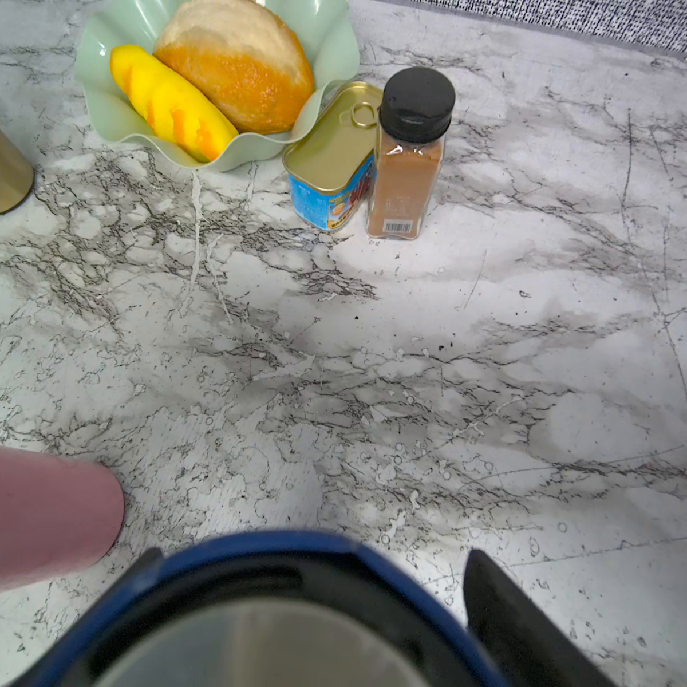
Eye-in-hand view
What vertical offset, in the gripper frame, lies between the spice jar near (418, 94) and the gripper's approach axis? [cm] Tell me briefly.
11.1 cm up in the wrist view.

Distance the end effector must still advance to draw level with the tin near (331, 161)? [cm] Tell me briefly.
Roughly 24.0 cm ahead of the tips.

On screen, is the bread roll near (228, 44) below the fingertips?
No.

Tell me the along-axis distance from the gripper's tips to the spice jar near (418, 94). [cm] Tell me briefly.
Approx. 19.4 cm.

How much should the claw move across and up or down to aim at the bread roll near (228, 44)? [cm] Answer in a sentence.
Slide 6.0 cm to the left and 15.1 cm up.

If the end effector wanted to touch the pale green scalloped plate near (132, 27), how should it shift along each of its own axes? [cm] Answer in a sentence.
The TCP reaches the pale green scalloped plate near (132, 27) after a tool-frame translation of 15.2 cm to the left, 17.3 cm up and 35.4 cm forward.

